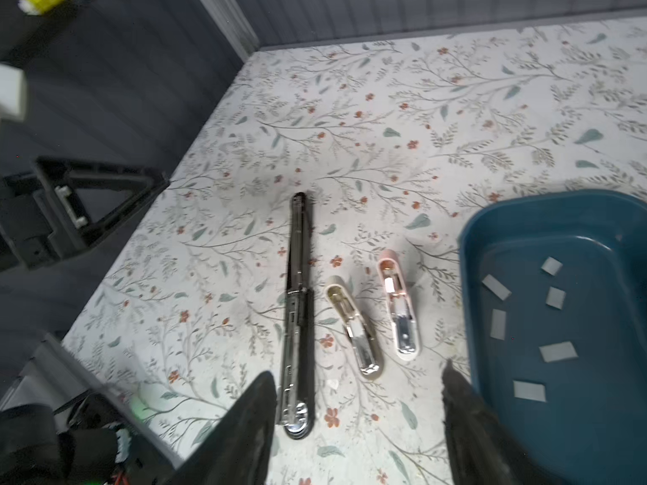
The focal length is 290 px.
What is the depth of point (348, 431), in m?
0.299
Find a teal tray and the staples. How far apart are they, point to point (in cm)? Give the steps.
Teal tray: pixel (628, 203), depth ≈ 24.6 cm
Staples: pixel (558, 352), depth ≈ 26.3 cm
Difference in the image plane ≈ 13.6 cm
Depth difference = 26.3 - 24.6 = 1.7 cm
Straight-line distance = √(difference in the image plane² + depth difference²) = √(13.6² + 1.7²) = 13.7 cm
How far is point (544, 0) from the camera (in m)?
0.463
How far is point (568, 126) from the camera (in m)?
0.363
